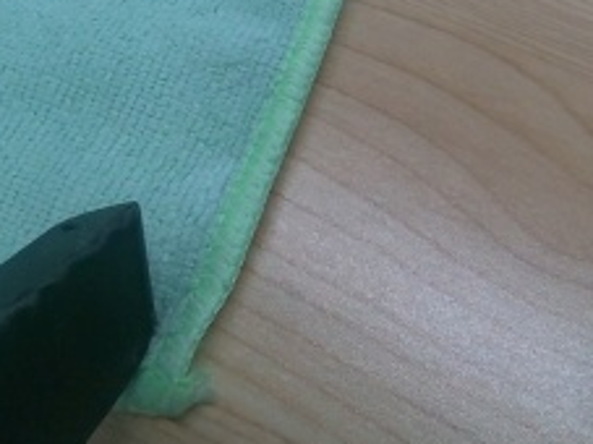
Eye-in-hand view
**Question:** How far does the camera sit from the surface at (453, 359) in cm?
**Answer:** 9.3 cm

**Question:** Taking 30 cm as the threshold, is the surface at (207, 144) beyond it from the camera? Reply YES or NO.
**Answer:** NO

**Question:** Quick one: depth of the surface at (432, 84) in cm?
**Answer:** 11.5 cm

